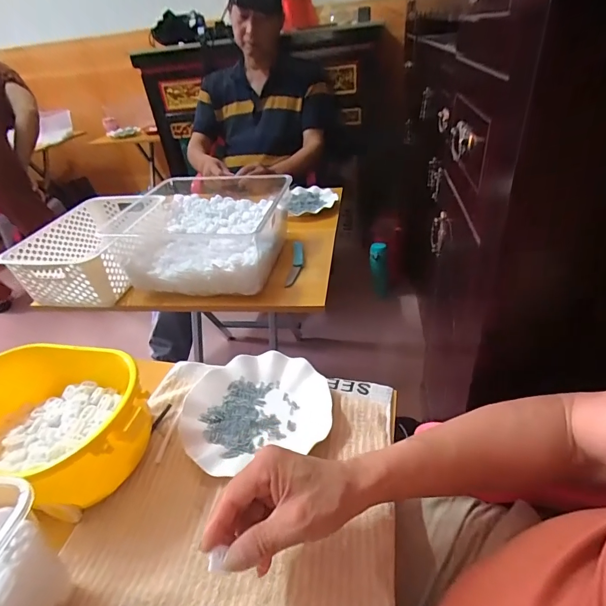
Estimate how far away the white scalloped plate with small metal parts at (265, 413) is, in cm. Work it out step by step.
Edge pixels: (179, 415), (332, 415)
Real size ≈ 19.4 cm
Size in the image = 332 - 179 = 153 px
Focal length ≈ 380 px
Distance = focal length * real size / size in the image = 380 * 19.4 / 153 = 48.2 cm
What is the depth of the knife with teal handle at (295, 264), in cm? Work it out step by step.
Edge pixels: (298, 241), (289, 287)
Real size ≈ 10.1 cm
Size in the image = sqrt((298 - 289)^2 + (287 - 241)^2) = 47 px
Distance = focal length * real size / size in the image = 380 * 10.1 / 47 = 81.7 cm
